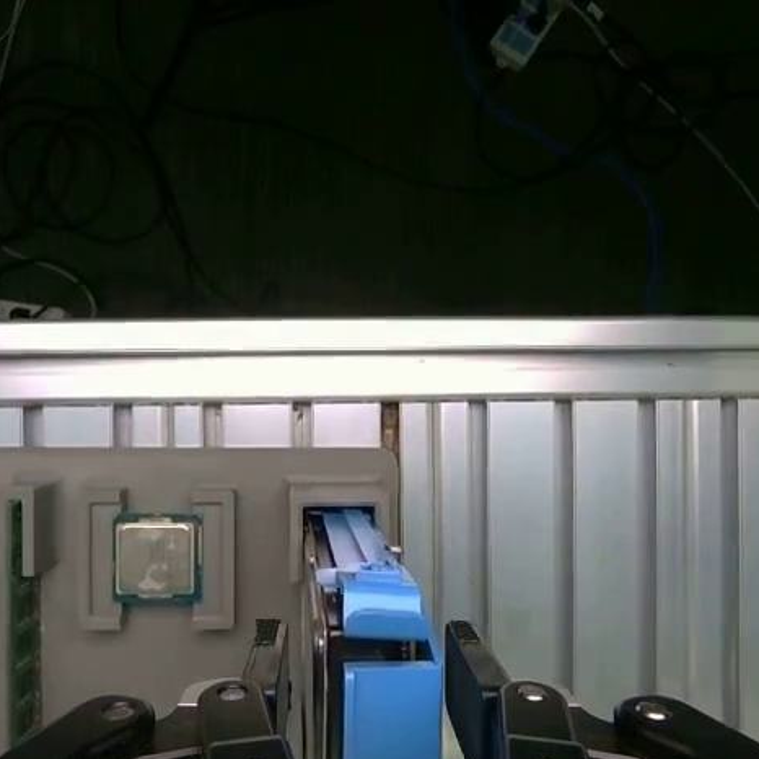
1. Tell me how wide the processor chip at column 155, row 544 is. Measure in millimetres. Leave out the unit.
34
